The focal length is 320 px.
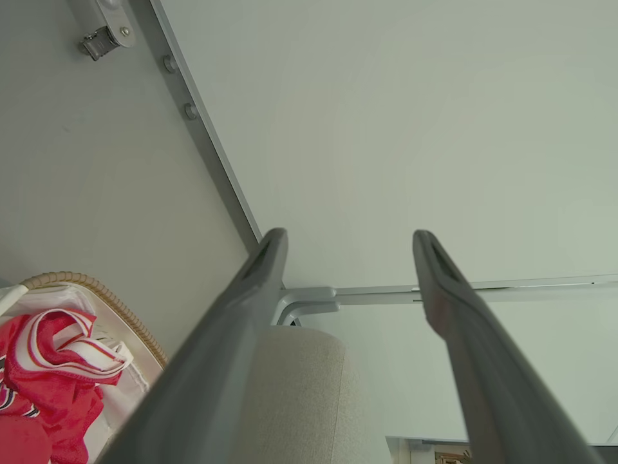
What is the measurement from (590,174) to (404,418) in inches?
47.57

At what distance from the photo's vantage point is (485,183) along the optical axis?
0.682 metres

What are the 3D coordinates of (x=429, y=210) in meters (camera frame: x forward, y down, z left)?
(0.757, -0.054, -0.300)

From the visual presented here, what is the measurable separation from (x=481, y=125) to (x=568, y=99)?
0.509 ft

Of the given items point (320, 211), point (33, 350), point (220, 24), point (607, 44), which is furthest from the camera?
point (320, 211)

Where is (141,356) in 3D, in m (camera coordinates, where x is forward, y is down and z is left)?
(0.469, 0.182, 0.243)

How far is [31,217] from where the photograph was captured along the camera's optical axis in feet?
1.555

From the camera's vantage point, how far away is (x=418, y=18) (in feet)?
1.820

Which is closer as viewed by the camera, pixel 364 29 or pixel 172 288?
pixel 364 29

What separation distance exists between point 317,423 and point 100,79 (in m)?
0.748

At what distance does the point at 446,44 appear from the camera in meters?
0.561

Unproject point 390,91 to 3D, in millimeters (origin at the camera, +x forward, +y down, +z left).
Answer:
(635, -286, -167)

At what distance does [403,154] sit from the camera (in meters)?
0.697

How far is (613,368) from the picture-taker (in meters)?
0.848

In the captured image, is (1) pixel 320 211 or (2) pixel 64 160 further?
(1) pixel 320 211

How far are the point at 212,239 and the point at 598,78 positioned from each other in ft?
2.942

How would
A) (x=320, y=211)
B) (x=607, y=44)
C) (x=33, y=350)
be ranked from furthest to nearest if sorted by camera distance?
(x=320, y=211) > (x=607, y=44) > (x=33, y=350)

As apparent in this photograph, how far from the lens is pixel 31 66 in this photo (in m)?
0.497

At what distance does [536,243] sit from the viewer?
0.725 meters

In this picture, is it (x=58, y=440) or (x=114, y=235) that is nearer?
(x=58, y=440)

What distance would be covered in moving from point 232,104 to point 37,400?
0.614 metres

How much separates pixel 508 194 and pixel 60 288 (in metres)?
0.812

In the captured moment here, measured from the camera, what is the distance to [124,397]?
483 mm
